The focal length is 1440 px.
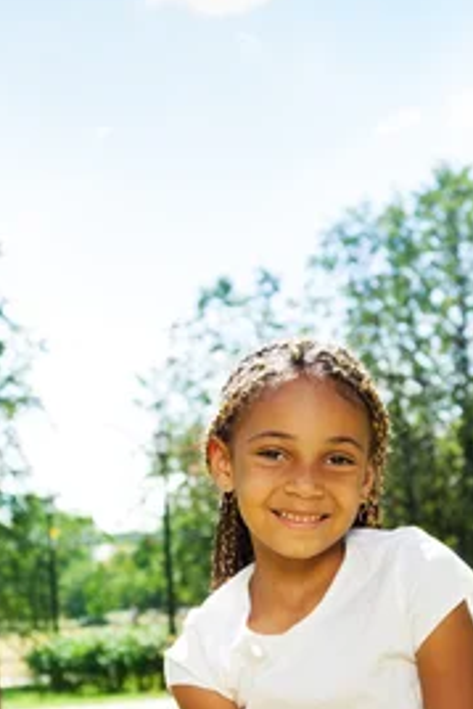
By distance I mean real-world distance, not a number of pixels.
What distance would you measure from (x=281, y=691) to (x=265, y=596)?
1.02 ft

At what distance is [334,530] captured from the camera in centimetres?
329

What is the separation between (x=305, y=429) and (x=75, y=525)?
4351 centimetres

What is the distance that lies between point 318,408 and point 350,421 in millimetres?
88

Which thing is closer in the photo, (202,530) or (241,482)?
(241,482)

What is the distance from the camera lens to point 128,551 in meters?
65.6

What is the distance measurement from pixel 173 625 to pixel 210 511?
11.0 meters

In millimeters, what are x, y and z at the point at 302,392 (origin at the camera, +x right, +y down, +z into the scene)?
(149, 87, 3260)

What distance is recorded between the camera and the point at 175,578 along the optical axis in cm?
4972

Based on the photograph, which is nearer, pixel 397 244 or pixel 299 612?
pixel 299 612

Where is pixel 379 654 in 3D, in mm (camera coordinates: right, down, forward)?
(314, 661, 3124)

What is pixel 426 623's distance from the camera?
307 centimetres

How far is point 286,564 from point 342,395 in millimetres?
436

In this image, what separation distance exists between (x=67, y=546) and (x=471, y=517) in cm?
3482

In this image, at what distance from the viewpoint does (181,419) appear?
129ft

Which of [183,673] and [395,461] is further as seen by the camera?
[395,461]

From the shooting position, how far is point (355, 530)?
3.50 metres

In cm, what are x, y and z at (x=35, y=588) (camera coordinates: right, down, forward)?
(-550, 639, 3926)

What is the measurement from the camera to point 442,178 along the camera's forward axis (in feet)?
146

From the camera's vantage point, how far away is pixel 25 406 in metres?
34.6

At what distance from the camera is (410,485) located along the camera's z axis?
139 ft
